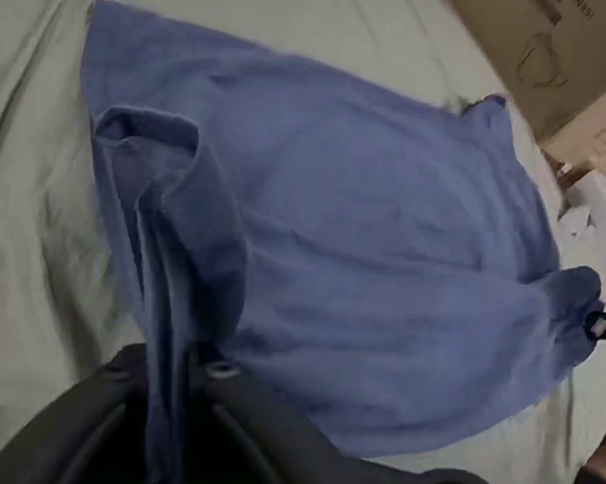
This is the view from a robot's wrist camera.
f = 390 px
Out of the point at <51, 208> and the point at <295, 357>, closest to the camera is the point at <51, 208>.
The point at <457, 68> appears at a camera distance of 62.6 cm.
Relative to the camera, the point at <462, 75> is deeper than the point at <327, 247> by 35.8 cm.
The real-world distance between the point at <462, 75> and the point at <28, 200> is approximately 68.5 cm.
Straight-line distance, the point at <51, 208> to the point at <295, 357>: 17.0 cm.
